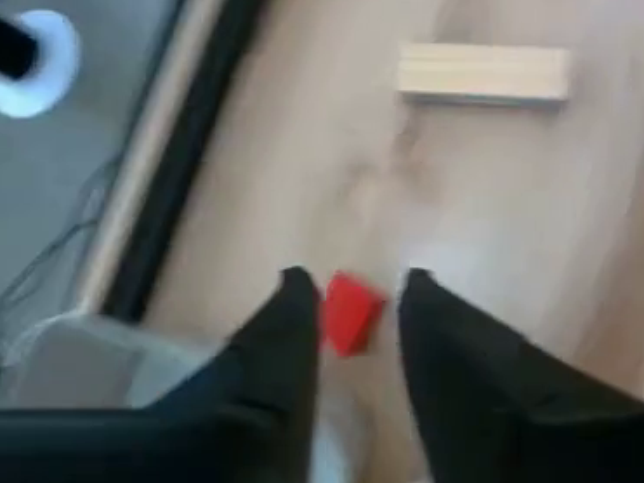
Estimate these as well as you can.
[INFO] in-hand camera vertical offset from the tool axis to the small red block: 8.1 cm down
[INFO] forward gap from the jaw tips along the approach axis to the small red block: 12.7 cm
